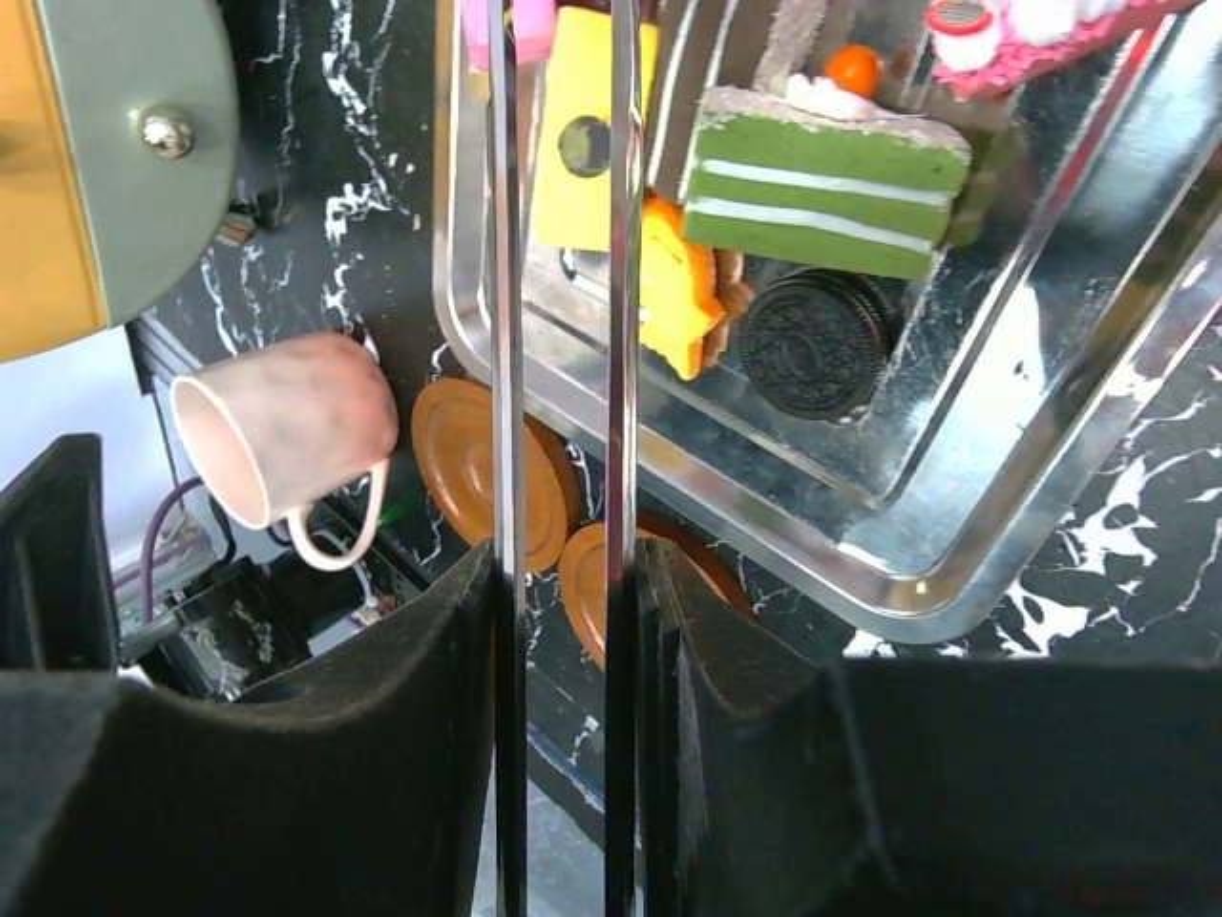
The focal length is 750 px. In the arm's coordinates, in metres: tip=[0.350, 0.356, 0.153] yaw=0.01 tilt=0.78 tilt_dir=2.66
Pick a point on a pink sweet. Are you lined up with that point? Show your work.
Pink sweet: at (1016, 65)
Where the gripper would land if it went straight down: (835, 370)
Error right in the picture ≈ 0.034 m
Error up in the picture ≈ 0.085 m
Picture right, in the arm's axes = (cos(yaw), sin(yaw)) = (cos(0.01), sin(0.01)) = (1.000, 0.010)
Picture up, in the arm's axes = (-sin(yaw), cos(yaw)) = (-0.010, 1.000)
Move = error right · picture right + error up · picture up = 0.034 · (1.000, 0.010) + 0.085 · (-0.010, 1.000) = (0.033, 0.085) m
Target = tip + move = (0.350, 0.356) + (0.033, 0.085) = (0.383, 0.441) m
Length of the move = √(0.033² + 0.085²) = 0.091 m
Lined up (within 0.02 m)? 0.091 ≥ 0.02, so no
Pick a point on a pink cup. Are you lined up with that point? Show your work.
Pink cup: at (281, 425)
Where the gripper would land if it went straight down: (835, 370)
Error right in the picture ≈ -0.251 m
Error up in the picture ≈ -0.084 m
Picture right, in the arm's axes = (cos(yaw), sin(yaw)) = (cos(0.01), sin(0.01)) = (1.000, 0.010)
Picture up, in the arm's axes = (-sin(yaw), cos(yaw)) = (-0.010, 1.000)
Move = error right · picture right + error up · picture up = -0.251 · (1.000, 0.010) + (-0.084) · (-0.010, 1.000) = (-0.250, -0.087) m
Target = tip + move = (0.350, 0.356) + (-0.250, -0.087) = (0.100, 0.269) m
Length of the move = √((-0.250)² + (-0.087)²) = 0.265 m
Lined up (within 0.02 m)? 0.265 ≥ 0.02, so no
